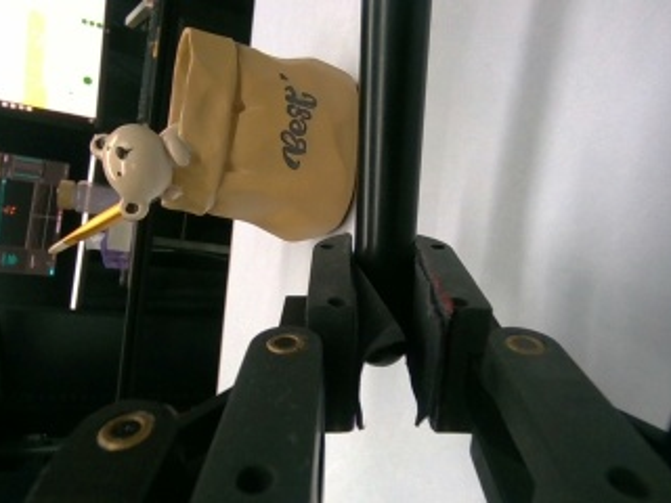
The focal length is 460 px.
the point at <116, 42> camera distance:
155.7 centimeters
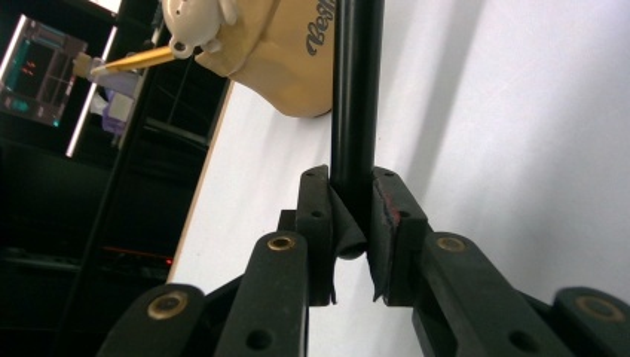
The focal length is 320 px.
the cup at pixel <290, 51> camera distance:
16.5 centimeters
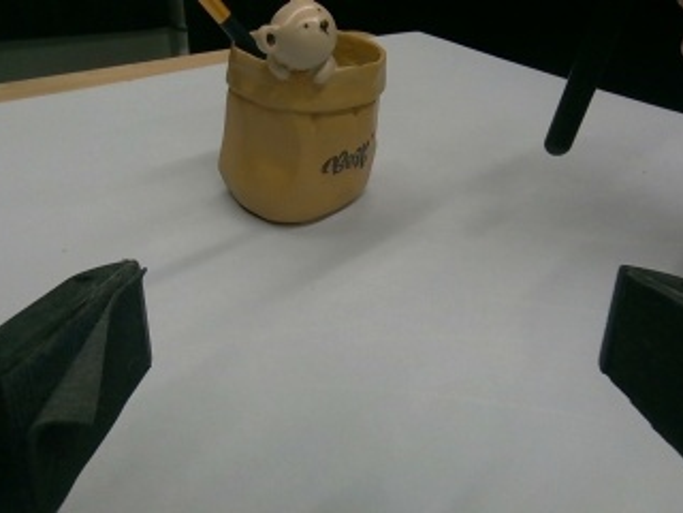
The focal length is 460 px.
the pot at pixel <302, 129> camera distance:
20.8 centimeters
